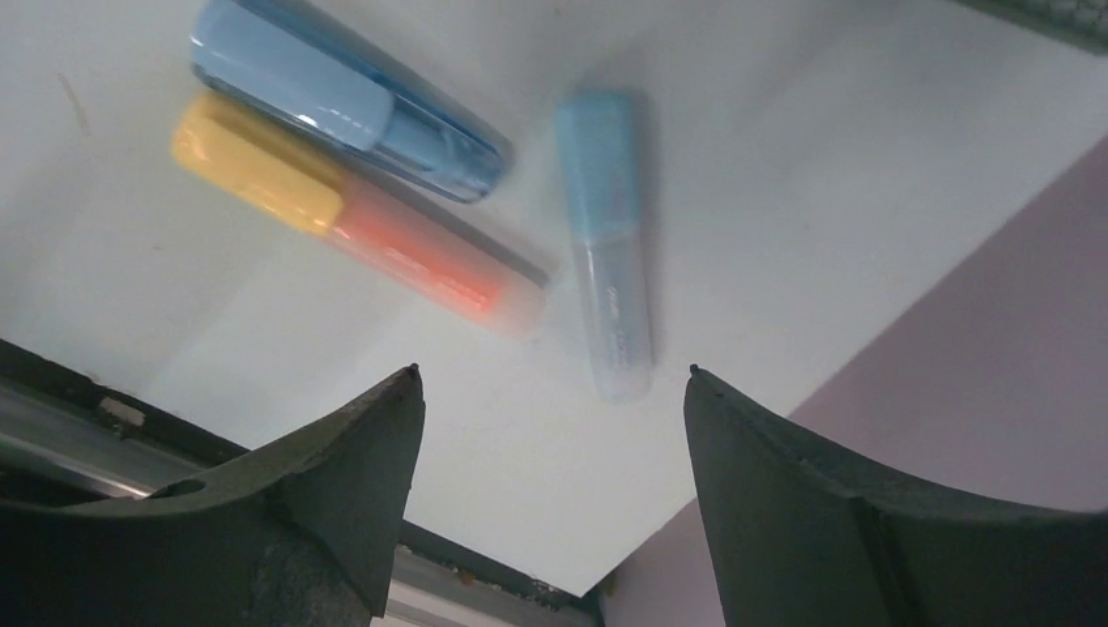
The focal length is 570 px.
The estimate for the length of the orange highlighter at pixel column 233, row 146 is 12.0 centimeters.
Edge to edge, the orange highlighter at pixel column 233, row 146 spans 2.2 centimeters.
